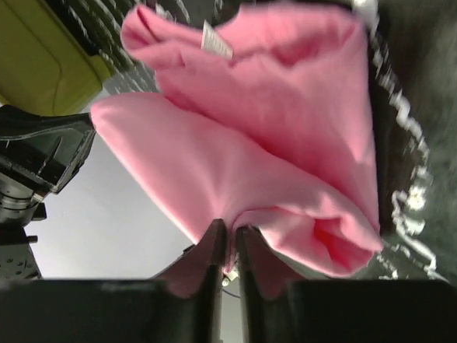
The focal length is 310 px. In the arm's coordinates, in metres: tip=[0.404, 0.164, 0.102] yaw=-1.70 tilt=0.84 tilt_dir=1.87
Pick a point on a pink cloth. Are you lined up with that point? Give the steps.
Pink cloth: at (256, 138)
Spot straight below the gripper: (337, 118)
Gap right in the image ~ -0.043 m
Gap up in the image ~ -0.052 m
Image right, in the arm's axes = (cos(yaw), sin(yaw)) = (cos(-1.70), sin(-1.70)) = (-0.129, -0.992)
Image up, in the arm's axes = (-sin(yaw), cos(yaw)) = (0.992, -0.129)
Move = gap right * image right + gap up * image up = -0.043 * (-0.129, -0.992) + (-0.052) * (0.992, -0.129) = (-0.046, 0.049) m
New position = tip + move = (0.404, 0.164) + (-0.046, 0.049) = (0.358, 0.213) m
Length of the move = sqrt((-0.046)**2 + 0.049**2) = 0.067 m
Lined up (within 0.02 m)? 0.067 >= 0.02, so no
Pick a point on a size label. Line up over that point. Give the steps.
Size label: at (212, 43)
Spot straight below the gripper: (337, 118)
Gap right in the image ~ -0.107 m
Gap up in the image ~ -0.018 m, after correcting for the viewing angle (in raw pixels, the point is above the landing spot)
Image right, in the arm's axes = (cos(yaw), sin(yaw)) = (cos(-1.70), sin(-1.70)) = (-0.129, -0.992)
Image up, in the arm's axes = (-sin(yaw), cos(yaw)) = (0.992, -0.129)
Move = gap right * image right + gap up * image up = -0.107 * (-0.129, -0.992) + (-0.018) * (0.992, -0.129) = (-0.004, 0.108) m
New position = tip + move = (0.404, 0.164) + (-0.004, 0.108) = (0.400, 0.272) m
Length of the move = sqrt((-0.004)**2 + 0.108**2) = 0.108 m
Lined up before the move (within 0.02 m)? 0.108 >= 0.02, so no
